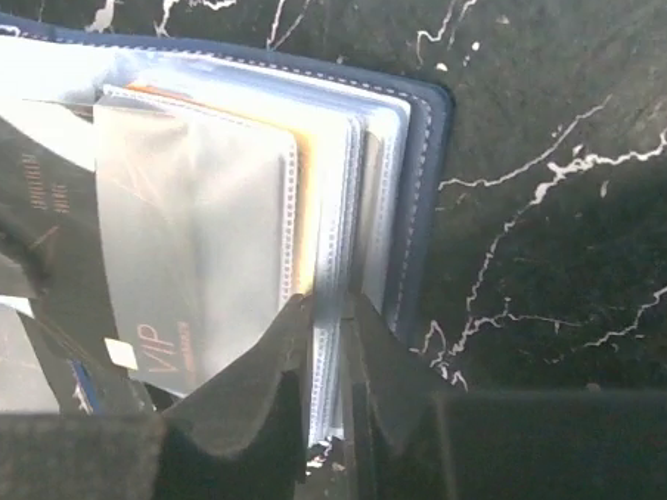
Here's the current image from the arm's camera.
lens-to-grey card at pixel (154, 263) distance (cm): 15.3
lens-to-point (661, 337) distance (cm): 11.6
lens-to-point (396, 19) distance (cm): 13.6
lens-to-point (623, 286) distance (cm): 11.8
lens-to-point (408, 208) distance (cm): 14.1
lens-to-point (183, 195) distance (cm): 13.9
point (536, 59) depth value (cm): 11.7
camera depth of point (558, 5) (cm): 11.1
